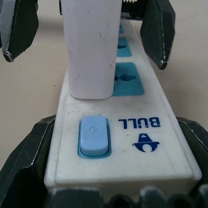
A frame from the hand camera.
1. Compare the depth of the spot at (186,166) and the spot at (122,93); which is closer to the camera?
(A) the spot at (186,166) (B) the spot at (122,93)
A
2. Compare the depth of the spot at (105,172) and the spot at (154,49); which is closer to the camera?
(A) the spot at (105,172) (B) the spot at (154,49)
A
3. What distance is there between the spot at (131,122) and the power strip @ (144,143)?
1.2 centimeters
